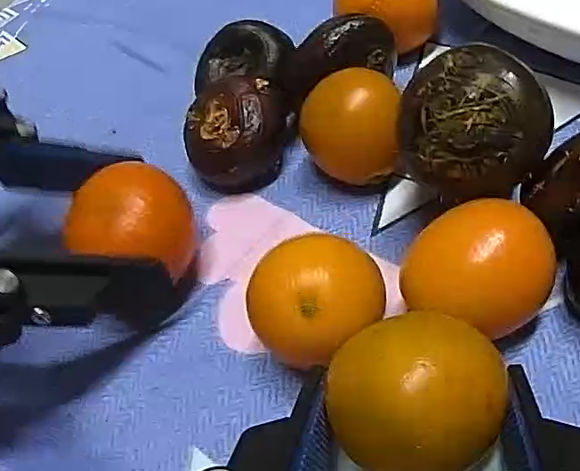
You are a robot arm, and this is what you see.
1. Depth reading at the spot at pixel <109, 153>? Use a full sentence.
The spot at pixel <109, 153> lies at roughly 18.2 centimeters from the camera.
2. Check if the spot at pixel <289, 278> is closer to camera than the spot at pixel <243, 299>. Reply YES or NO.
YES
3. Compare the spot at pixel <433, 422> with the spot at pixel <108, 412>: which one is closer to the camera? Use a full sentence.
Between the spot at pixel <433, 422> and the spot at pixel <108, 412>, the one that comes first in depth is the spot at pixel <433, 422>.
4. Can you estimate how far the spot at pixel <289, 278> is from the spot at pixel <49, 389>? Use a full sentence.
The spot at pixel <49, 389> and the spot at pixel <289, 278> sit about 9.5 centimeters from each other.
